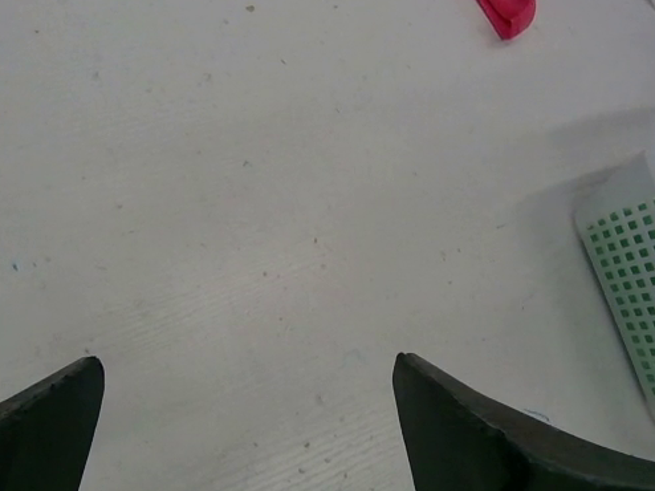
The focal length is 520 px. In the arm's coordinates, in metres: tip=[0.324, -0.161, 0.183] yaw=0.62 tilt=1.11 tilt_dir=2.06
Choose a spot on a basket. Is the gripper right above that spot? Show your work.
Basket: at (635, 231)
Spot straight below the gripper: (184, 385)
Error right in the image ≈ 0.306 m
Error up in the image ≈ 0.107 m
Image right, in the arm's axes = (cos(yaw), sin(yaw)) = (cos(0.62), sin(0.62)) = (0.814, 0.581)
Image up, in the arm's axes = (-sin(yaw), cos(yaw)) = (-0.581, 0.814)
Move = error right × image right + error up × image up = 0.306 × (0.814, 0.581) + 0.107 × (-0.581, 0.814) = (0.187, 0.265) m
Target = tip + move = (0.324, -0.161) + (0.187, 0.265) = (0.511, 0.104) m
Length of the move = √(0.187² + 0.265²) = 0.324 m
Lined up (within 0.02 m)? 0.324 ≥ 0.02, so no
